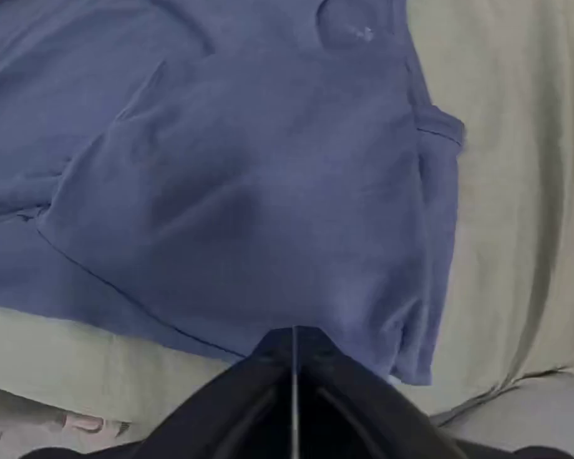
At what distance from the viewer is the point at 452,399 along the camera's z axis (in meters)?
0.15

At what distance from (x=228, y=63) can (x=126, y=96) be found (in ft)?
0.26

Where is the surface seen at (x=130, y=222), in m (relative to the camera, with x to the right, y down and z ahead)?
(-0.086, -0.002, 0.185)

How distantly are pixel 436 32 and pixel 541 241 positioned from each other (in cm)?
17.3

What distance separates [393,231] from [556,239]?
0.327 ft

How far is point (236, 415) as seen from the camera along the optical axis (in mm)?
71

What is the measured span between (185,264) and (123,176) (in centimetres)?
7.1

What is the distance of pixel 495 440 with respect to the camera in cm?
12.6

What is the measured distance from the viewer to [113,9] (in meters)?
0.29

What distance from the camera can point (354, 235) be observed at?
170 mm

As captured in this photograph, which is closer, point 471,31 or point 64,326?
point 64,326

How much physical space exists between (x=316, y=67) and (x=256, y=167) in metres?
0.09

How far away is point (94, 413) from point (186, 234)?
0.368 feet

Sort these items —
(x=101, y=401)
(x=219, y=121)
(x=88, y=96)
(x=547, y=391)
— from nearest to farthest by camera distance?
1. (x=547, y=391)
2. (x=101, y=401)
3. (x=219, y=121)
4. (x=88, y=96)

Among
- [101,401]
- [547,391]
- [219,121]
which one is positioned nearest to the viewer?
[547,391]

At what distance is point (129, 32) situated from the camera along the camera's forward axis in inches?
10.44

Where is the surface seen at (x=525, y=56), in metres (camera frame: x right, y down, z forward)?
(0.187, -0.129, 0.211)

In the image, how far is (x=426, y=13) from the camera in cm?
23.5

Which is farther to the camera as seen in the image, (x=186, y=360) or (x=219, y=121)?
(x=219, y=121)

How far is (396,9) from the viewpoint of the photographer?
9.36 inches

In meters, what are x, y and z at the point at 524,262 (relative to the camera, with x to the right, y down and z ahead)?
(0.126, 0.021, 0.162)

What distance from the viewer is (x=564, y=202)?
0.17m
